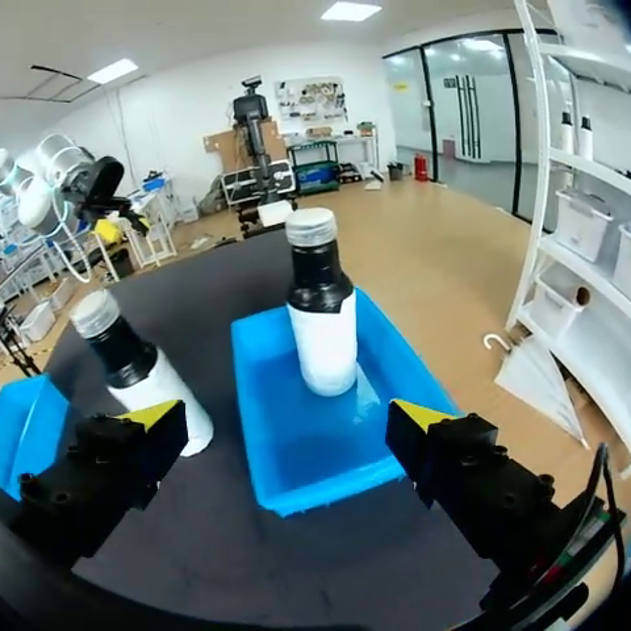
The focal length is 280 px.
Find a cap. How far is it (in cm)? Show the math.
Position in the image: (309, 226)
Edge pixels: (285, 227), (335, 227)
Size in the image = 335 - 285 = 50 px
Actual size ≈ 3.9 cm
Distance = focal length * actual size / size in the image = 280 * 3.9 / 50 = 21.8 cm
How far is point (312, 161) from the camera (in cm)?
386.0
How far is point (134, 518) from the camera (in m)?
0.197
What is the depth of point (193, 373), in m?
0.370
